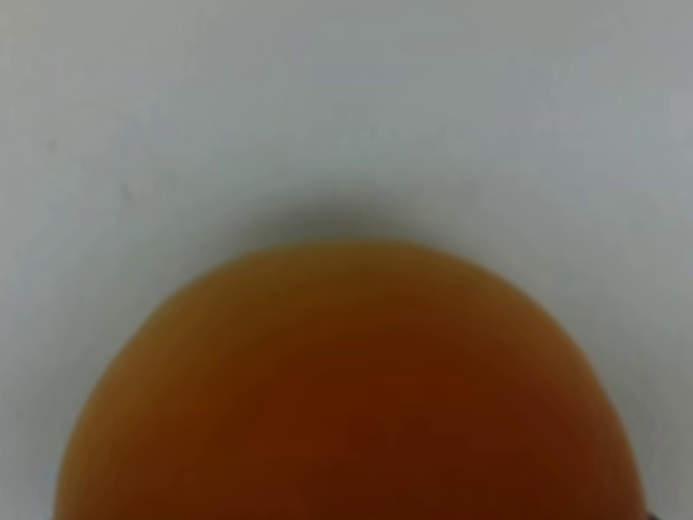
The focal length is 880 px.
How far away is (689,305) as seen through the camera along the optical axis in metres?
0.11

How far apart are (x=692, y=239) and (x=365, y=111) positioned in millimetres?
42

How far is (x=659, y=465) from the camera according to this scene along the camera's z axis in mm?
114

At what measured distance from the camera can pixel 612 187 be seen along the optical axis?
0.11 m

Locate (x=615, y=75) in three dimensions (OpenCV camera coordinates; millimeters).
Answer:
(31, -21, 104)

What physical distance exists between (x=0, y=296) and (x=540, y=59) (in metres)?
0.07

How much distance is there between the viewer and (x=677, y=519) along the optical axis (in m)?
0.11

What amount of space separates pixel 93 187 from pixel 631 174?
0.208ft

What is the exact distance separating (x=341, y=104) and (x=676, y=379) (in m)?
0.05

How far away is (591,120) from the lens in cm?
10.5

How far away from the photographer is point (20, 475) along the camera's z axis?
10.8 cm

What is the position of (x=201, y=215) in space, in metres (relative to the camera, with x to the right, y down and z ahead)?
(-0.017, -0.005, 0.104)

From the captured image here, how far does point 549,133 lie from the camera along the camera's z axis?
0.10 meters

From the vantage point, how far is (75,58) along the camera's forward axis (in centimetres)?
10.0

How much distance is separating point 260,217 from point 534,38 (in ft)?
0.12

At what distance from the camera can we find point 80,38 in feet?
0.33

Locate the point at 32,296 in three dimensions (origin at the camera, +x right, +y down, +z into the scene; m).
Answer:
(-0.038, 0.004, 0.104)
